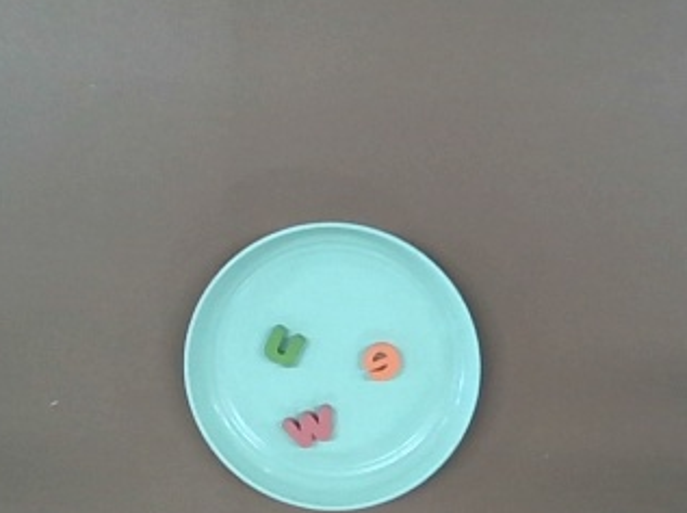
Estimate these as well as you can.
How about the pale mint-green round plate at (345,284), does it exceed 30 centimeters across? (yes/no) no
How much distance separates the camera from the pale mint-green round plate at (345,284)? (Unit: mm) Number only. 568
